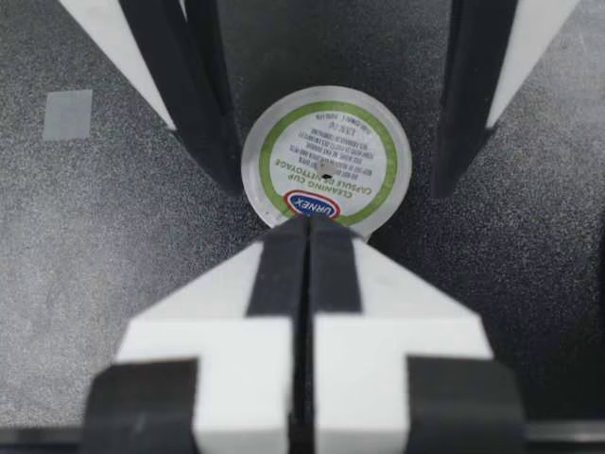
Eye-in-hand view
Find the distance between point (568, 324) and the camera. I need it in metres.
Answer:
0.195 m.
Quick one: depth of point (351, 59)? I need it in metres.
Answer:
0.229 m.
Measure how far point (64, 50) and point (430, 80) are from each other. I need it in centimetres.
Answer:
14.4 cm.
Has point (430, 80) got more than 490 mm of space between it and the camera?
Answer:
No.
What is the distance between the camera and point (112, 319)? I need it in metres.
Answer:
0.205 m.
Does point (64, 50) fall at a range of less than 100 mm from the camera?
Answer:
No.
